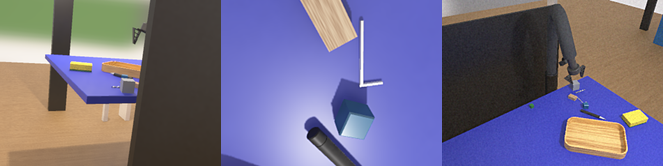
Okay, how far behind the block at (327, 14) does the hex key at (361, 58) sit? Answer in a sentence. The depth offset of the hex key at (361, 58) relative to the block at (327, 14) is 3.7 centimetres.
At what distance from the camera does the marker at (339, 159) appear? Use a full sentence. The distance from the camera to the marker at (339, 159) comes out to 27.8 centimetres.
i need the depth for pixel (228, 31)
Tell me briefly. The image puts pixel (228, 31) at a depth of 21.9 centimetres.
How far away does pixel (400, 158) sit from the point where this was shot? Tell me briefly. The z-distance from the camera to pixel (400, 158) is 31.8 centimetres.
